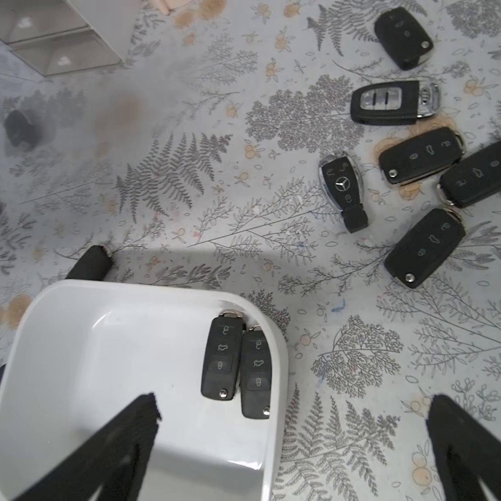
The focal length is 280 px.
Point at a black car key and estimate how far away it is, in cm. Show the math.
Location: (431, 241)
Endpoints: (396, 278), (455, 214)
Span in pixels = √((455 - 396)² + (278 - 214)²) = 87 px
Physical span ≈ 6.7 cm
Depth = focal length × physical span / span in pixels = 280 × 6.7 / 87 = 21.6 cm
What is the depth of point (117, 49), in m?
0.379
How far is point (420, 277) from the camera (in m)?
0.219
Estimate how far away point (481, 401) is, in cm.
20.5
